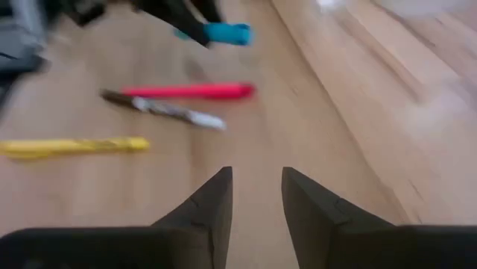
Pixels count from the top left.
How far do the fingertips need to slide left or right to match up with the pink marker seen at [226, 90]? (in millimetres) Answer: left 20 millimetres
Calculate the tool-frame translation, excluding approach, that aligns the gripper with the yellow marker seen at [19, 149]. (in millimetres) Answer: left 197 millimetres, down 27 millimetres
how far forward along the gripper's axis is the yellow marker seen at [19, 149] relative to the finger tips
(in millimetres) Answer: 91 millimetres
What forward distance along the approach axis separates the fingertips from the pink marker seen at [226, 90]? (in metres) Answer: 0.138 metres
